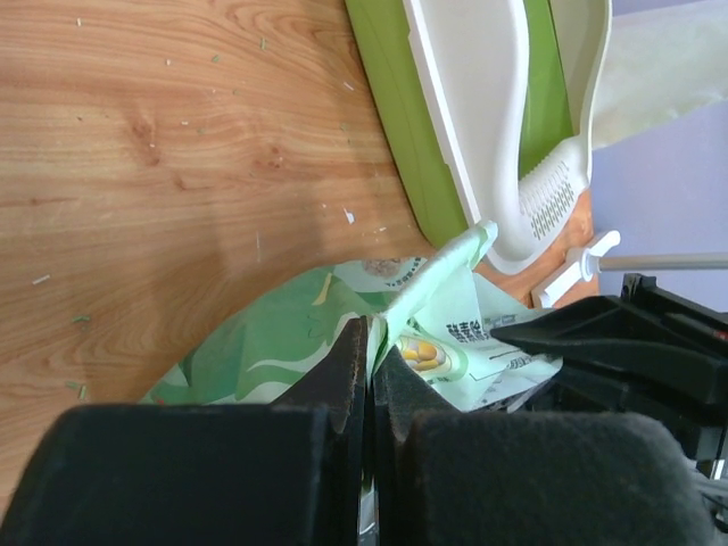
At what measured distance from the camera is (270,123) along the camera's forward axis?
324 mm

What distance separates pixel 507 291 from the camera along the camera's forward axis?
1.897ft

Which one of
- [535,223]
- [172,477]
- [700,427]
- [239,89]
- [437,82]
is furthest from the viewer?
[535,223]

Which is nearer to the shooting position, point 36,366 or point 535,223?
point 36,366

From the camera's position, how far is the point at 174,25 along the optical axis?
275 mm

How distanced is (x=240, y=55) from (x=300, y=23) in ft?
0.228

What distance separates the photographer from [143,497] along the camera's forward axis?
3.0cm

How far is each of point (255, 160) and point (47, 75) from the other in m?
0.124

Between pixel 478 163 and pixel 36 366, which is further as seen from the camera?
pixel 478 163

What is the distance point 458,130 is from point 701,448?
0.254 m

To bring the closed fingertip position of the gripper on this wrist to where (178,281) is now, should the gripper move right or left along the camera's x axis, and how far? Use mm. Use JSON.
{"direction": "left", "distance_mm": 118}

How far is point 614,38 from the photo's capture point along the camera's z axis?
50.8cm

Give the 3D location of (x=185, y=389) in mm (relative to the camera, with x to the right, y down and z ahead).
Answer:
(-102, 62, 244)

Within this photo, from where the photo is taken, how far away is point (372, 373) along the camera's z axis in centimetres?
10.0

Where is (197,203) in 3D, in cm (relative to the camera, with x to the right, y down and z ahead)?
(-11.1, -4.7, 28.3)

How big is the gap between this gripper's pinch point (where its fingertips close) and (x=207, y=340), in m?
0.165

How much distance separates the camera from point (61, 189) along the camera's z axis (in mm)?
231

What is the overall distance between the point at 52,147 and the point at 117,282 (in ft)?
0.252

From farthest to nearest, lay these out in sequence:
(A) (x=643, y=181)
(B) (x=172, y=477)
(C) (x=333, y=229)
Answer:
(A) (x=643, y=181), (C) (x=333, y=229), (B) (x=172, y=477)

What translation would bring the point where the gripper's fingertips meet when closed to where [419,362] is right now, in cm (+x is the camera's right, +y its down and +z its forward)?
(1.9, 1.4, 2.3)

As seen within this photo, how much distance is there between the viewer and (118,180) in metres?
0.251

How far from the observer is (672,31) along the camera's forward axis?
1.550 ft

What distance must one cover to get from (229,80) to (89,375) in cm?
20.6

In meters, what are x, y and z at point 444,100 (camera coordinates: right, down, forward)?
(0.056, -0.134, 0.337)

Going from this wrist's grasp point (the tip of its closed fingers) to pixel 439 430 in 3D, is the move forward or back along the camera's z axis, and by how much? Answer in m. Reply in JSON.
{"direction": "back", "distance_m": 0.116}

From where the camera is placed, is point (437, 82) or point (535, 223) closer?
point (437, 82)

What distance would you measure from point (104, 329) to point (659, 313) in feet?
1.052
